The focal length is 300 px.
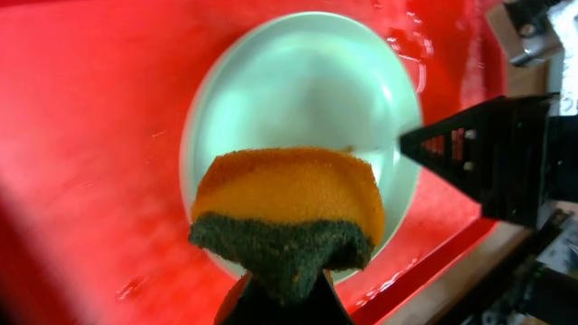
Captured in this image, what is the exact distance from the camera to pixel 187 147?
170mm

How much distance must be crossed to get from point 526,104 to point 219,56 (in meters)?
0.168

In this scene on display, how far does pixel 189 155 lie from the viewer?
172mm

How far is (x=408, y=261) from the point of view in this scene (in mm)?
281

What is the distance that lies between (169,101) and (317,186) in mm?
122

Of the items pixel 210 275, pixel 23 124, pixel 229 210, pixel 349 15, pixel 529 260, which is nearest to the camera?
pixel 229 210

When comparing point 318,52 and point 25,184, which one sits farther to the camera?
point 318,52

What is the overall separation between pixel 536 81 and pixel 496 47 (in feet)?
0.375

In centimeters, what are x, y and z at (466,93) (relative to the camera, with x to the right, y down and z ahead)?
(17.3, -6.8, 28.6)

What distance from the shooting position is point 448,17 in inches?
10.14

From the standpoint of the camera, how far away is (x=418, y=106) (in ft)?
0.777

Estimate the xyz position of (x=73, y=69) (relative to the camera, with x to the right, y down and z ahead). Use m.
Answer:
(-0.103, -0.044, 0.140)

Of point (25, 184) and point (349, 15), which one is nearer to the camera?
point (25, 184)

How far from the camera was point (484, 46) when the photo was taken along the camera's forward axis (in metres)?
0.285

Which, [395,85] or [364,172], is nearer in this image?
[364,172]

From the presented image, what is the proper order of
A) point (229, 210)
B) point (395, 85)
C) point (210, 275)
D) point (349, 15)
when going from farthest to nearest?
point (395, 85), point (349, 15), point (210, 275), point (229, 210)

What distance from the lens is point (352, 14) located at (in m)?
0.210

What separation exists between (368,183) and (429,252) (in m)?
0.258

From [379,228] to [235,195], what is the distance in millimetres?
40

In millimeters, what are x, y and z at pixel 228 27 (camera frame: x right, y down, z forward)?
(-35, -78, 171)

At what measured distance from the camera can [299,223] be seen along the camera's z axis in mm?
67

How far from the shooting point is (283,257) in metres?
0.064

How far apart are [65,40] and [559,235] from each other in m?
0.548
